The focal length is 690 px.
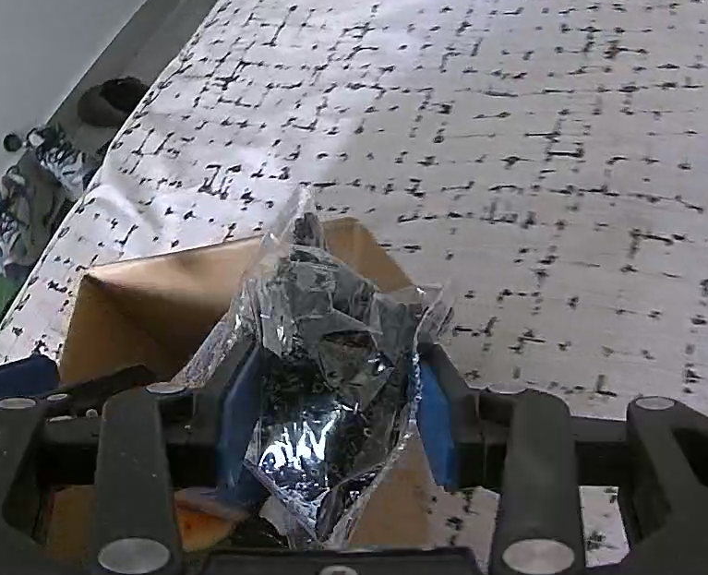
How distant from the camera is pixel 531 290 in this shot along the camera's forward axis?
0.334 m

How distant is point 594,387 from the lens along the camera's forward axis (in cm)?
29.4

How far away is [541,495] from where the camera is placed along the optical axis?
7.2cm

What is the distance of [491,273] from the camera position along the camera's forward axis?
35.3 centimetres

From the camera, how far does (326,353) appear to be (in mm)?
139

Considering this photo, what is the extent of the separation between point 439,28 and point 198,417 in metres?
0.443

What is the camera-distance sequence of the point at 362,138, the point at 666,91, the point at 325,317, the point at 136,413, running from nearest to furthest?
the point at 136,413
the point at 325,317
the point at 666,91
the point at 362,138

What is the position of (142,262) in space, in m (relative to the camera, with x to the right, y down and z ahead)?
(-0.101, -0.011, 0.321)

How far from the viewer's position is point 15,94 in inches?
53.10

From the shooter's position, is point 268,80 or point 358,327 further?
point 268,80

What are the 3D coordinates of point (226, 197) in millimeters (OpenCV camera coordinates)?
(-88, -61, 468)

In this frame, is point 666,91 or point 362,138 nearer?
point 666,91

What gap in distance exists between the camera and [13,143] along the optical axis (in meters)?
1.341

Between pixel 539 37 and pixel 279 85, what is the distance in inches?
7.95

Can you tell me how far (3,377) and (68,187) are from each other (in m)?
1.134

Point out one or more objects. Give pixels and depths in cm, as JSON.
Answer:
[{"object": "crinkly plastic bag", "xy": [329, 351], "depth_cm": 13.9}]

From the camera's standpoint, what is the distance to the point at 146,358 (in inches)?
14.38

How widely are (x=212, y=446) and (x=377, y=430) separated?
1.95 inches
